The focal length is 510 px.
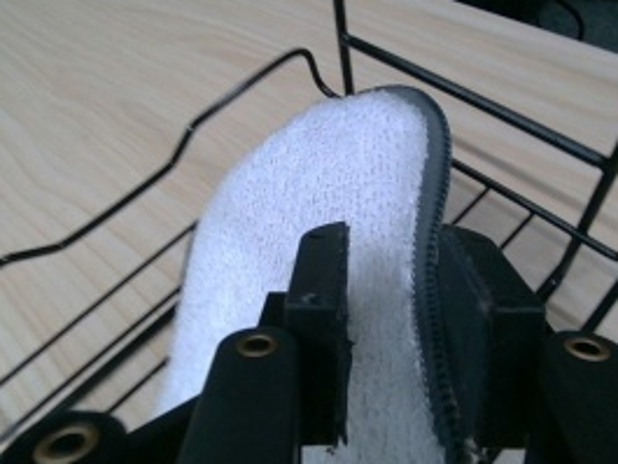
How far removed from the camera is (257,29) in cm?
31.3

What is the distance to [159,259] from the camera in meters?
0.223

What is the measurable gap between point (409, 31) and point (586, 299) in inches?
7.15

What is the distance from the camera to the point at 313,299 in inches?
2.92

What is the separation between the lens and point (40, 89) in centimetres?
31.5

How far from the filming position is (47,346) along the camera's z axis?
208 millimetres

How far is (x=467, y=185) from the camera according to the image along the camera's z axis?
0.215 meters

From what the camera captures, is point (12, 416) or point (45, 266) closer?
point (12, 416)

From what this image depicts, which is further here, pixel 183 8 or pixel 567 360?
pixel 183 8

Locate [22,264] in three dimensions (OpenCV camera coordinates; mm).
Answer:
(-129, 15, 236)

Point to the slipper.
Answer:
(339, 169)

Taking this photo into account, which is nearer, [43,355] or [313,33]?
[43,355]

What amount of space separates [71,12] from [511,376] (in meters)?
0.395

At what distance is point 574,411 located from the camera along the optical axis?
5.5 cm

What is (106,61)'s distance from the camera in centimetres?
32.1

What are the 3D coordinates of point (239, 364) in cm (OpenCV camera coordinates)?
(-0.9, 1.7, 6.6)

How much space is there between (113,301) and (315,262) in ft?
0.510

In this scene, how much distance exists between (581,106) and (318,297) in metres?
0.212
